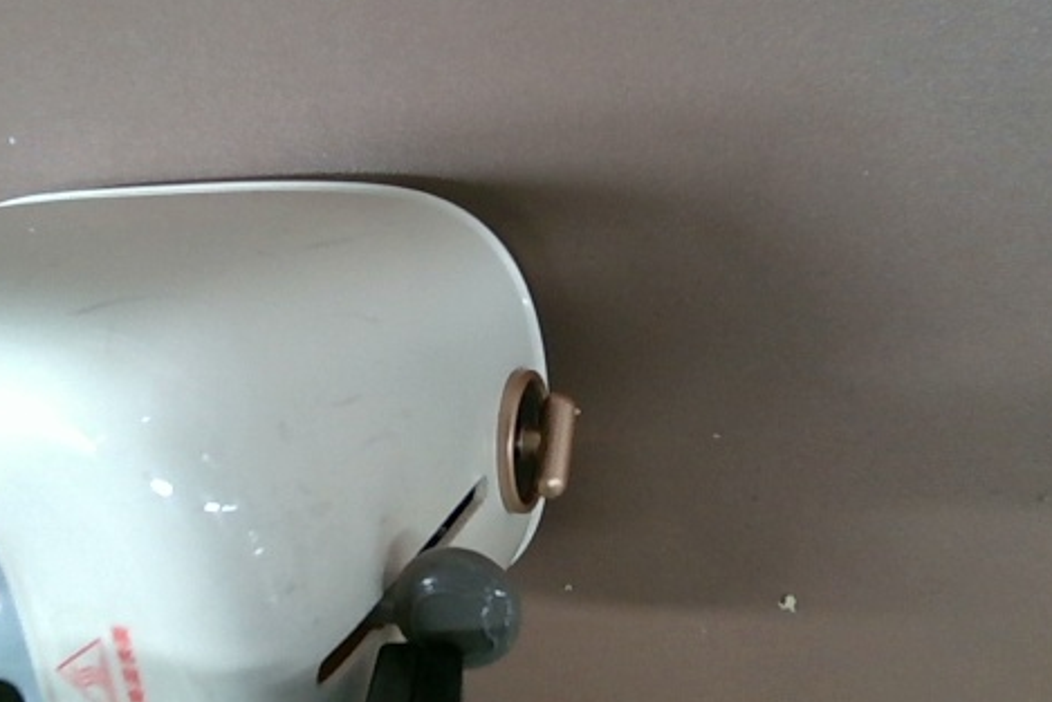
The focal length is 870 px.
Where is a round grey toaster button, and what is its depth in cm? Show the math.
Position in the image: (456, 611)
Edge pixels: (400, 579), (517, 630)
Size in pixels = √((517 - 400)² + (630 - 579)²) = 128 px
Actual size ≈ 2.3 cm
Depth = focal length × actual size / size in pixels = 870 × 2.3 / 128 = 15.6 cm
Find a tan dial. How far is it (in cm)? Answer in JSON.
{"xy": [541, 442], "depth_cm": 23.7}
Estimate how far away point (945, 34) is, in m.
0.215
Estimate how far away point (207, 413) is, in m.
0.139
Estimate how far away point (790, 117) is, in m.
0.232
